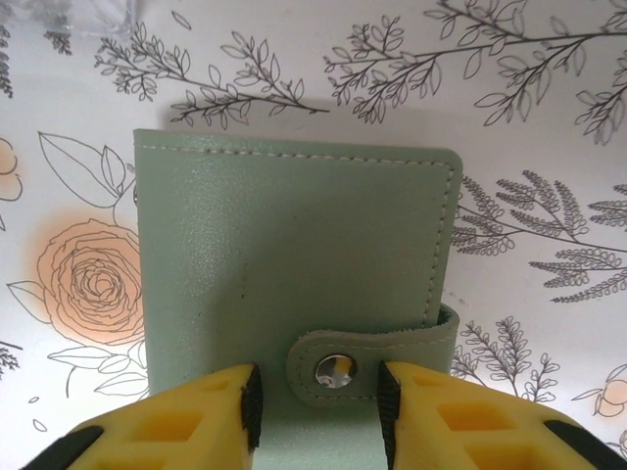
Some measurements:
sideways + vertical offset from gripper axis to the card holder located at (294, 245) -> 0.006m to the left / 0.034m up.
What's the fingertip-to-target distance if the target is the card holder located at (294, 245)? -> 0.035m.
